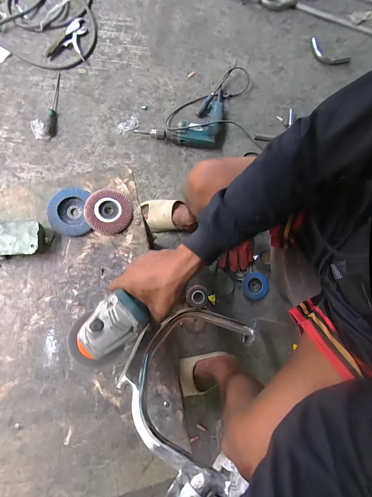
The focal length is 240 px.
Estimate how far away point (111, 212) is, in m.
0.459
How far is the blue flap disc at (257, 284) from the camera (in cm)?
88.4
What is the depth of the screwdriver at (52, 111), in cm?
94.1
